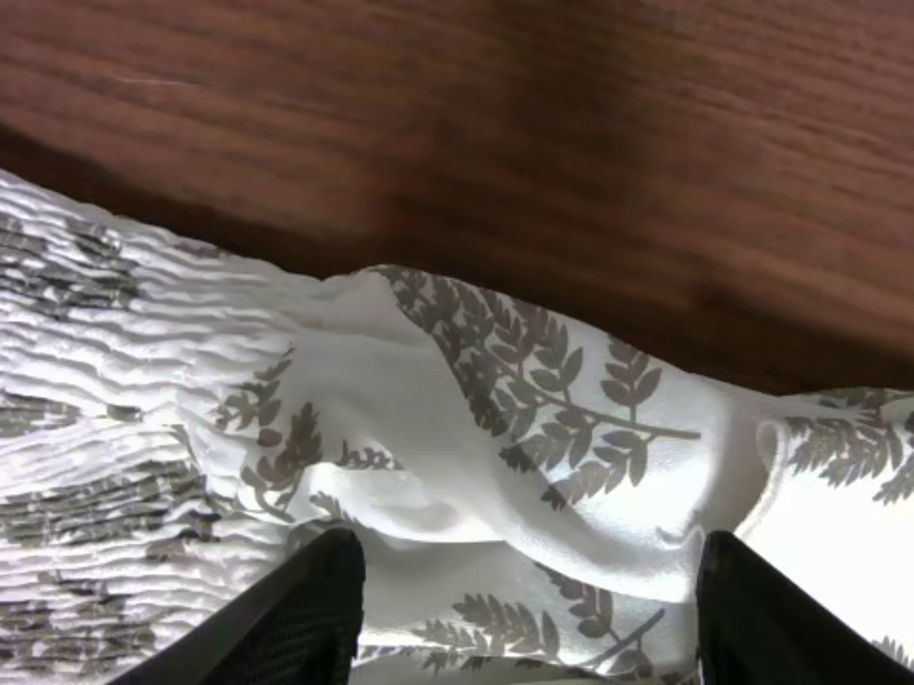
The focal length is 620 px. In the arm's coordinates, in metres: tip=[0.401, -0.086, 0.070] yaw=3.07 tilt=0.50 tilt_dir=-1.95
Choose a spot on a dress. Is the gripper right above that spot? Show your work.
Dress: at (566, 419)
Going straight down, the gripper lands at: (482, 490)
Error right in the image ≈ 0.021 m
Error up in the image ≈ 0.017 m
Image right, in the arm's axes = (cos(yaw), sin(yaw)) = (cos(3.07), sin(3.07)) = (-0.997, 0.072)
Image up, in the arm's axes = (-sin(yaw), cos(yaw)) = (-0.072, -0.997)
Move = error right · image right + error up · image up = 0.021 · (-0.997, 0.072) + 0.017 · (-0.072, -0.997) = (-0.022, -0.015) m
New position = tip + move = (0.401, -0.086) + (-0.022, -0.015) = (0.379, -0.101) m
Length of the move = √((-0.022)² + (-0.015)²) = 0.027 m
Lined up (within 0.02 m)? 0.027 ≥ 0.02, so no
